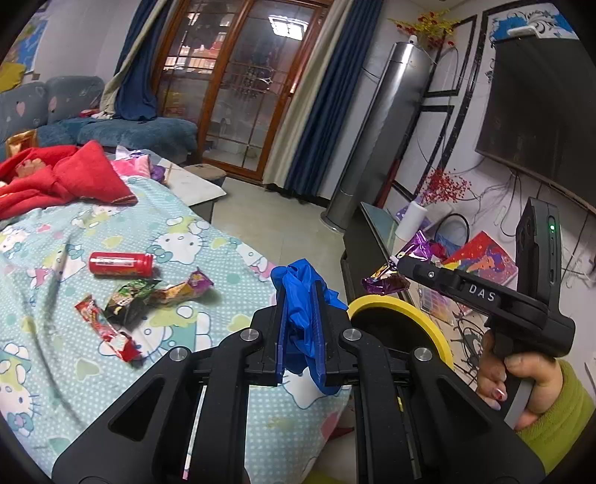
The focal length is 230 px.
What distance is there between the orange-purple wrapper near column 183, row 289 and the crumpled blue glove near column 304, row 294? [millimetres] 191 millimetres
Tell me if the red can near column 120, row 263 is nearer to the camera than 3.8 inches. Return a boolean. false
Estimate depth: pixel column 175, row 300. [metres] 0.240 metres
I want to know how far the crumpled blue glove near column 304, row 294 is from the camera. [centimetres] 11.4 centimetres
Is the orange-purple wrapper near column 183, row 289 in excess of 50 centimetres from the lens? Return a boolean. false
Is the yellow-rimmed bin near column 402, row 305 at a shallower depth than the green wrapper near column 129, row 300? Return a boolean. false
